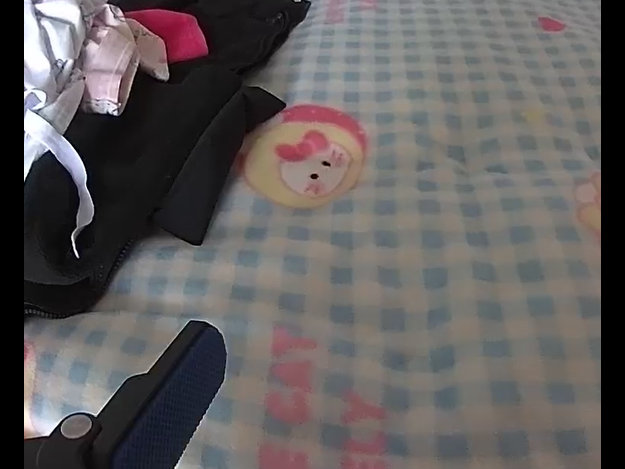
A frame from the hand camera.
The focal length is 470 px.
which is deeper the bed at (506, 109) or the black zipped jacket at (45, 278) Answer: the bed
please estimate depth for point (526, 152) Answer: approx. 351 mm
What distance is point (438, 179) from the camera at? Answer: approx. 351 mm
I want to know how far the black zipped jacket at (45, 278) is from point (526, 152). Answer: approx. 378 mm
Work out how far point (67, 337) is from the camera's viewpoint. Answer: approx. 282 mm
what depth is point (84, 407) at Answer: approx. 241 mm
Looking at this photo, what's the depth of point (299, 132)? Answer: approx. 411 mm
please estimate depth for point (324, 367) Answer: approx. 258 mm
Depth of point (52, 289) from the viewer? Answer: approx. 312 mm
